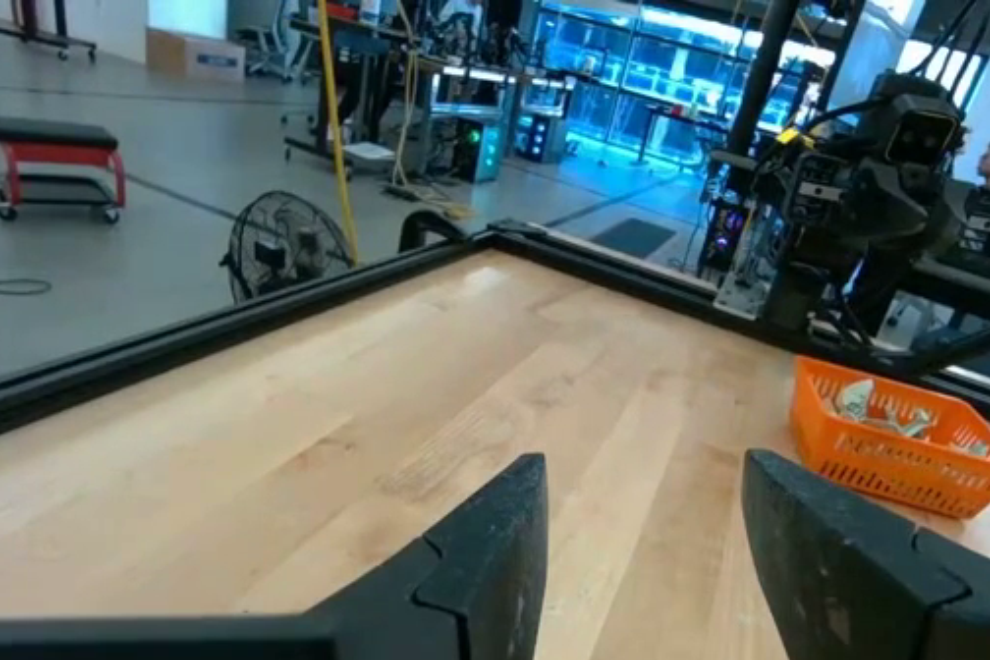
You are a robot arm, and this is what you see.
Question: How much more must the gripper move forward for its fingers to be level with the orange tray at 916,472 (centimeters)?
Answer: Around 29.7 cm to go.

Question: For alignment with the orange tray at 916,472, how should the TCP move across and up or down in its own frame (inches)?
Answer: It's 8.8 in right and 6.7 in down in the gripper's frame.

